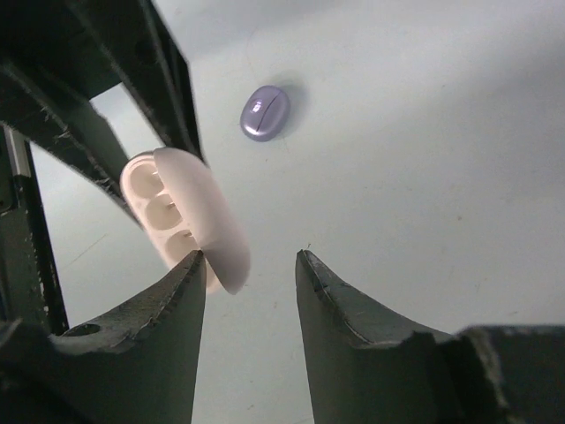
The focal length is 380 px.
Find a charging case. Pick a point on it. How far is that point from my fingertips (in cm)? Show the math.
Where the fingertips would meet: pixel (251, 257), depth ≈ 14.9 cm
Charging case: pixel (176, 199), depth ≈ 14.2 cm
Forward = object depth - fingertip depth = 14.2 - 14.9 = -0.7 cm
Right of the fingertips ≈ -2.8 cm
Down from the fingertips ≈ -2.3 cm
Straight-line distance = √(forward² + right² + down²) = √((-0.7)² + (-2.8)² + (-2.3)²) = 3.7 cm
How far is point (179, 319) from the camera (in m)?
0.09
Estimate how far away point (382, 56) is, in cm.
42.8
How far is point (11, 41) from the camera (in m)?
0.13
